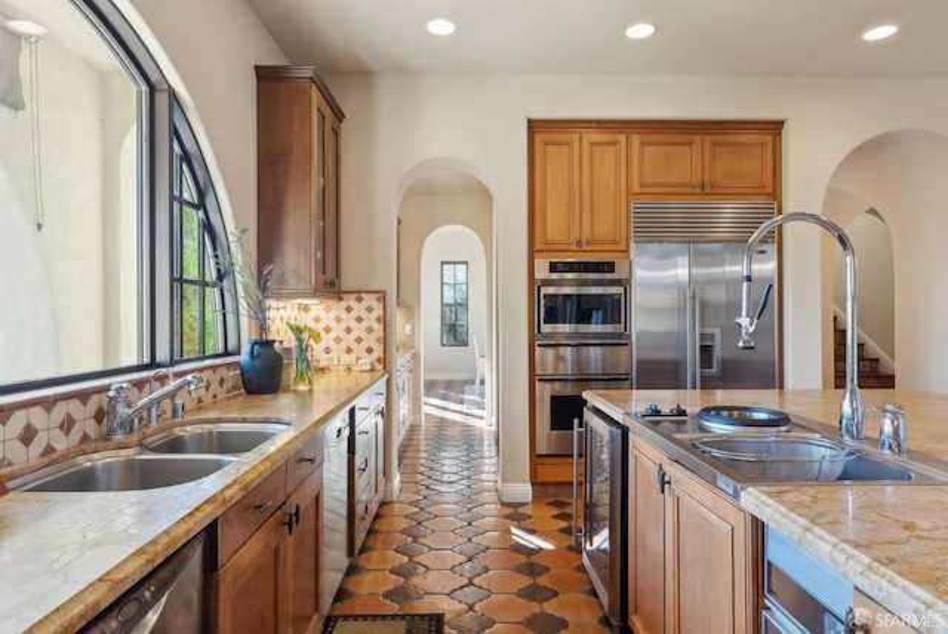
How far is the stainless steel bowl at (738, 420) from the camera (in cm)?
164.6
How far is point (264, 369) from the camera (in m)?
2.539
